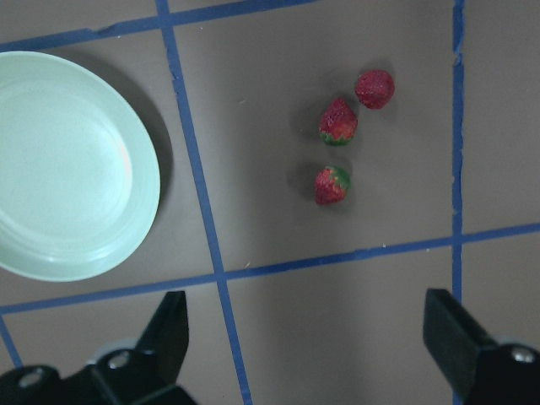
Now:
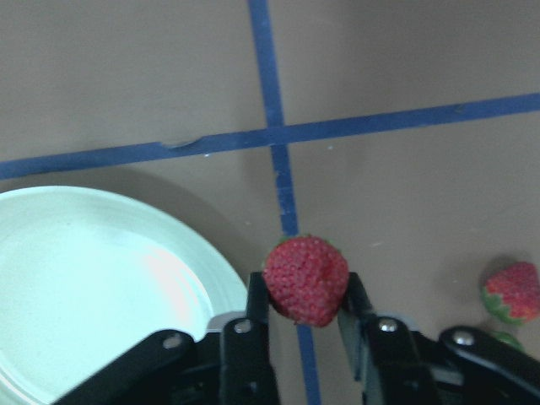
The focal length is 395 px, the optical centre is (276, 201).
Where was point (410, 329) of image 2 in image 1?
on the gripper
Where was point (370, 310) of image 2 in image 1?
on the gripper
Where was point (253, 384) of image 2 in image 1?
on the gripper
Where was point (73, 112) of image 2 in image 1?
out of view
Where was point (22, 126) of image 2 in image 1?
out of view
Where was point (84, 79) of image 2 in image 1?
out of view
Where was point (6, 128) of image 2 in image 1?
out of view
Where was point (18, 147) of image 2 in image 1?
out of view
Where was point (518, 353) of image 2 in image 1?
on the gripper
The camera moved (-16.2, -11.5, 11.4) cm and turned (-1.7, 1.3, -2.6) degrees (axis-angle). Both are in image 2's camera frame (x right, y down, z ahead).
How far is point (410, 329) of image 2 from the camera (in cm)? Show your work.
In image 1: it moves with the camera, so can't triangulate
Depth ≈ 11.5 cm
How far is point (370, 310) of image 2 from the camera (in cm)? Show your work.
In image 1: it moves with the camera, so can't triangulate
Depth ≈ 12.4 cm
